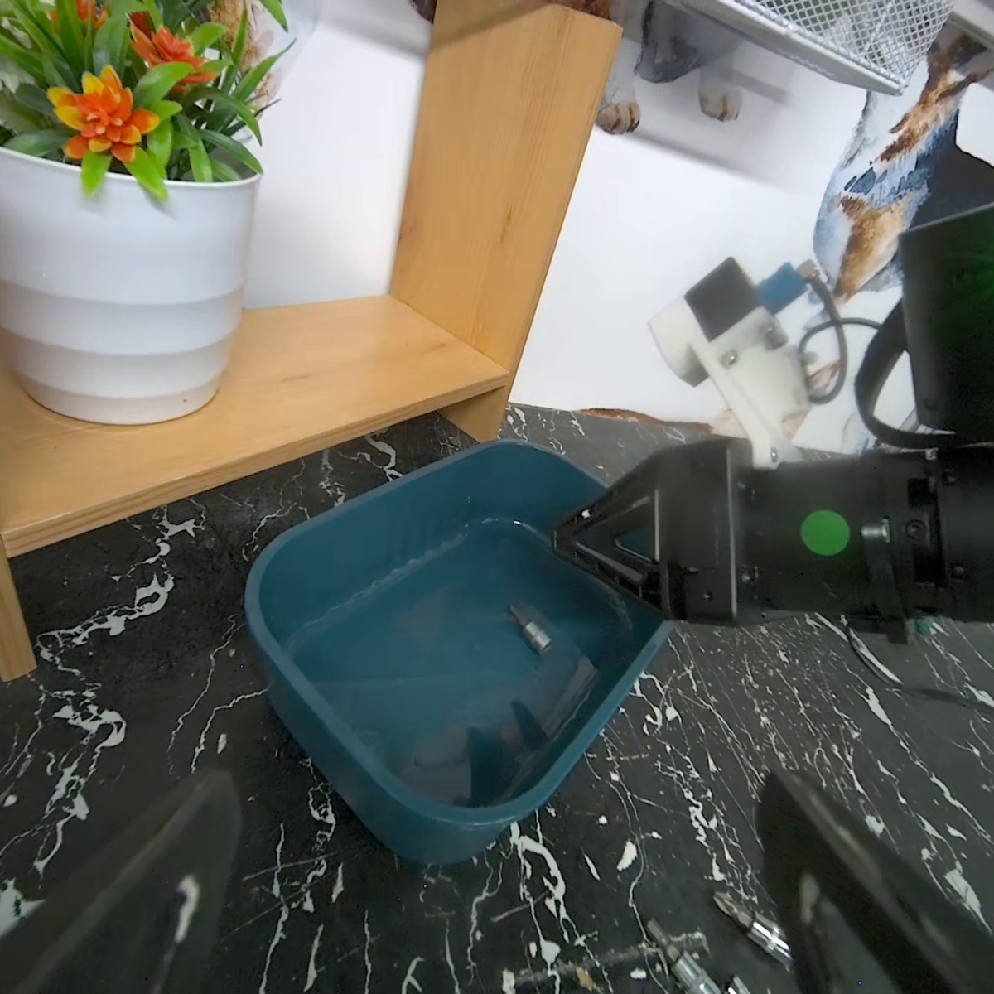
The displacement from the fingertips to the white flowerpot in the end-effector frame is 6.3 inches to the left, 2.2 inches up and 6.8 inches forward.
